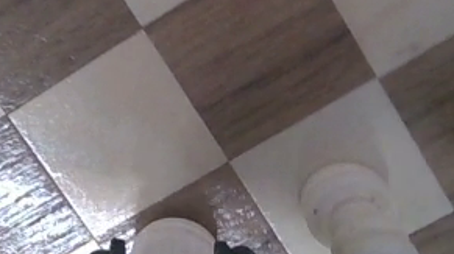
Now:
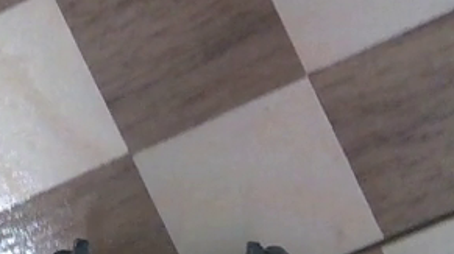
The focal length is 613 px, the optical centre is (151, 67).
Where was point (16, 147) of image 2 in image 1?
out of view
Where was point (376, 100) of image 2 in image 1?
out of view
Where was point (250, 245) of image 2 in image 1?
on the gripper
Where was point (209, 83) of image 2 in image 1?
out of view
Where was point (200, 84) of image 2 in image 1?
out of view
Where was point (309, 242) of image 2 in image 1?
out of view
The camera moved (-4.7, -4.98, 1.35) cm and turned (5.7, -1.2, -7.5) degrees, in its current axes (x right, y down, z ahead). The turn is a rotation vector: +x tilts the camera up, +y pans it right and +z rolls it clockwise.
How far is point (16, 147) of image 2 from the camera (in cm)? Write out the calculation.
In image 1: out of view, so can't triangulate
Estimated depth ≈ 10.1 cm
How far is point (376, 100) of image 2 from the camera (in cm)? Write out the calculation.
In image 1: out of view, so can't triangulate
Estimated depth ≈ 9.3 cm
